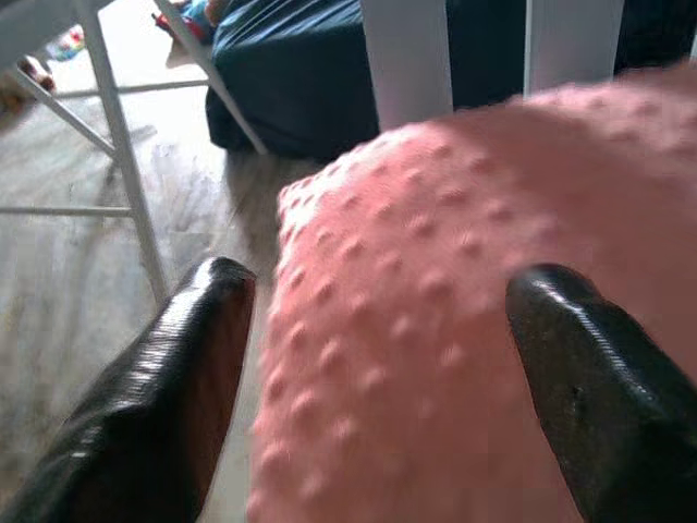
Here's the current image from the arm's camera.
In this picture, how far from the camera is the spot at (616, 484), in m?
0.062 m
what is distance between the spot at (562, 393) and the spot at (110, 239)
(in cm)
89.6 cm
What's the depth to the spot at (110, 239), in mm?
822 mm
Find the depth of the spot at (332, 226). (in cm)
17.1 cm
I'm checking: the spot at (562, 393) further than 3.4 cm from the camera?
yes
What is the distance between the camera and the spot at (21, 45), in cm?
45.3 cm
